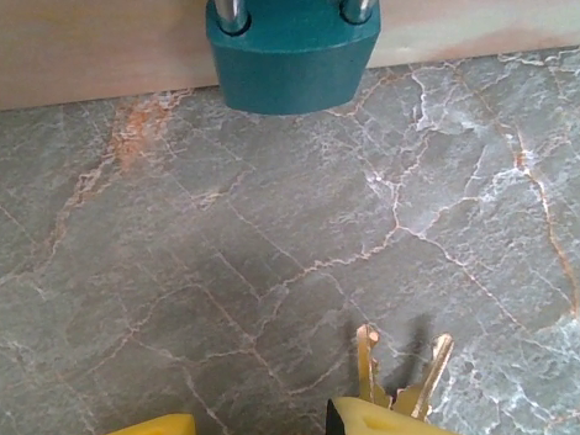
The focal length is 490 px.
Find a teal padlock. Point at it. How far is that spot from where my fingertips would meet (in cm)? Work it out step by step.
Where the fingertips would meet: at (260, 424), depth ≈ 9.4 cm
Teal padlock: at (291, 53), depth ≈ 6.9 cm
Forward = object depth − fingertip depth = 6.9 − 9.4 = -2.5 cm
Right of the fingertips ≈ 0.4 cm
Down from the fingertips ≈ -6.2 cm
Distance = √(forward² + right² + down²) = √((-2.5)² + 0.4² + (-6.2)²) = 6.7 cm
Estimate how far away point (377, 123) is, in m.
0.106
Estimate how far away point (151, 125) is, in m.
0.103
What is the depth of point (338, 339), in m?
0.101
